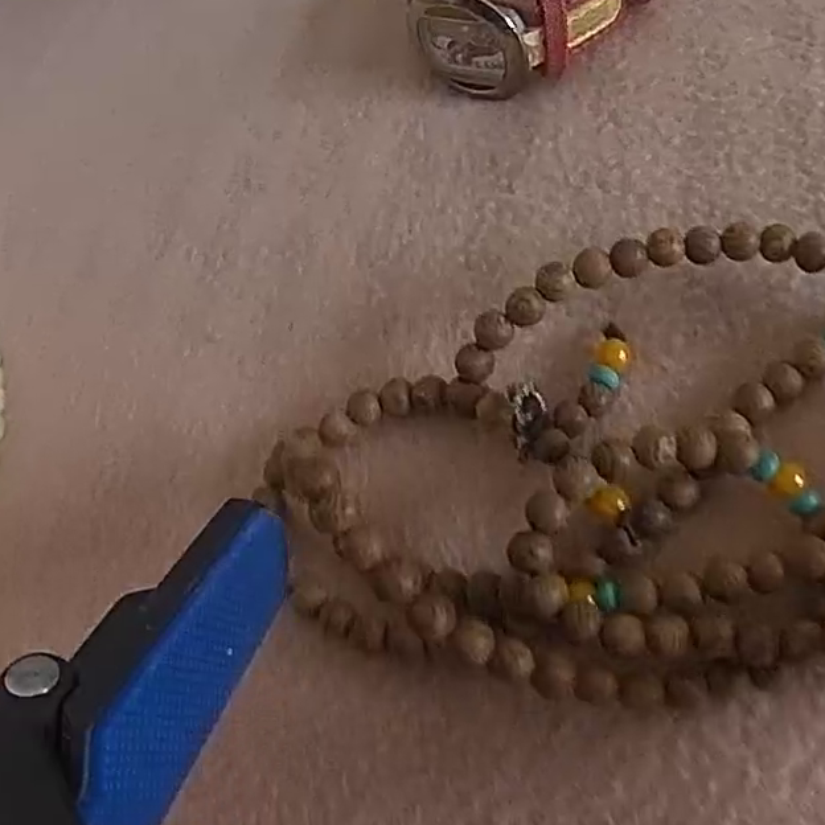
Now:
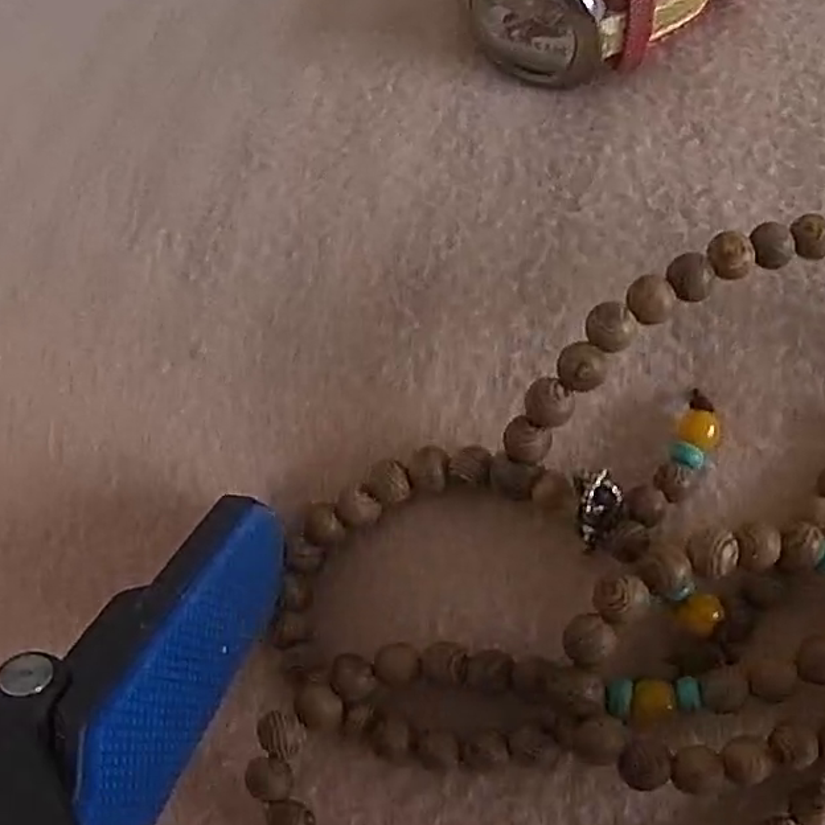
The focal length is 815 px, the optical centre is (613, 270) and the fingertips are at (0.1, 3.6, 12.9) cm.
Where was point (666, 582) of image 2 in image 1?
[586, 482]
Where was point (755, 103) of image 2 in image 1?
[661, 87]
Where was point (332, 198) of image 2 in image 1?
[316, 206]
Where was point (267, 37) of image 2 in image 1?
[261, 83]
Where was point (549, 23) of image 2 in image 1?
[483, 44]
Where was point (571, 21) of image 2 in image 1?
[500, 40]
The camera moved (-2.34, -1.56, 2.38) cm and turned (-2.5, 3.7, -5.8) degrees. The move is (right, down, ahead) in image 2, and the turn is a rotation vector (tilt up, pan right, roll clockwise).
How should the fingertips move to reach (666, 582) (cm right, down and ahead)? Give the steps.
Match in image 1: (586, 482)
Lens distortion: significant, but it mostly cancels in the depth
Corrected for the turn = (586, 482) rotated by (2.5, -3.7, 5.8) degrees = (514, 439)
Shift in x = 514 - 666 = -152 px
Pixels from centre = 514 - 613 = -99 px
Depth = (focal length × move right - pixels from centre × move ahead) / shift = (815 × (-2.34) - (-99) × 2.38) / (-152) = (-1907.1 - (-235.62)) / (-152) = -1671.48 / (-152) = 11.0 cm
Right of the camera ≈ 0.8 cm
Down from the camera ≈ 4.4 cm
From the fingertips = (right, down, depth) - fingertips = (0.8, 4.4, 11.0) - (0.1, 3.6, 12.9) = (0.7, 0.8, -1.9) cm
Between the fingers? yes
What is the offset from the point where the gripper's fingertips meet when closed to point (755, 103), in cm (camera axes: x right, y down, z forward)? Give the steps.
Match in image 1: (661, 87)
Lens distortion: small
Corrected for the turn = (661, 87) rotated by (2.5, -3.7, 5.8) degrees = (629, 53)
Shift in x = 629 - 755 = -126 px
Pixels from centre = 629 - 613 = 16 px
Depth = (focal length × move right - pixels from centre × move ahead) / shift = (815 × (-2.34) - 16 × 2.38) / (-126) = (-1907.1 - 38.08) / (-126) = -1945.18 / (-126) = 15.4 cm
Right of the camera ≈ 2.8 cm
Down from the camera ≈ -3.3 cm
From the fingertips = (right, down, depth) - fingertips = (2.8, -3.3, 15.4) - (0.1, 3.6, 12.9) = (2.7, -6.9, 2.5) cm
Between the fingers? no
